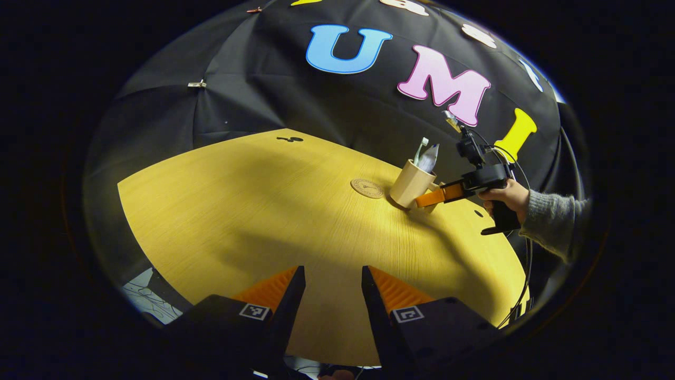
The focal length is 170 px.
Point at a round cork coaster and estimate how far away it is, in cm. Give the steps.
Position in the image: (367, 188)
Endpoints: (350, 182), (384, 194)
Size in the image = √((384 − 350)² + (194 − 182)²) = 36 px
Physical size ≈ 9.5 cm
Distance from the camera = focal length × physical size ÷ size in the image = 170 × 9.5 ÷ 36 = 44.9 cm
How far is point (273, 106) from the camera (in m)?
0.640
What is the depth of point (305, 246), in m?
0.216
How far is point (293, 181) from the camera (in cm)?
35.1
